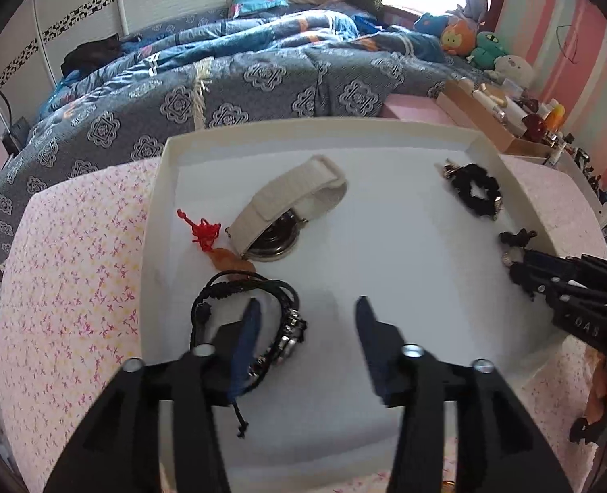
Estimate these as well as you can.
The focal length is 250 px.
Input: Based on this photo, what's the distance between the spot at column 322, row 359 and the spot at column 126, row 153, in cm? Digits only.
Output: 53.4
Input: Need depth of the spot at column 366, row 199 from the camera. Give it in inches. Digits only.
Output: 7.4
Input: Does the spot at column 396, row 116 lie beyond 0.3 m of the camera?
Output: Yes
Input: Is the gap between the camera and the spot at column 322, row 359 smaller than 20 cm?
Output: Yes
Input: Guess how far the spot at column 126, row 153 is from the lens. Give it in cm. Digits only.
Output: 40.0
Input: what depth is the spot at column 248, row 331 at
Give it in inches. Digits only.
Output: 3.7
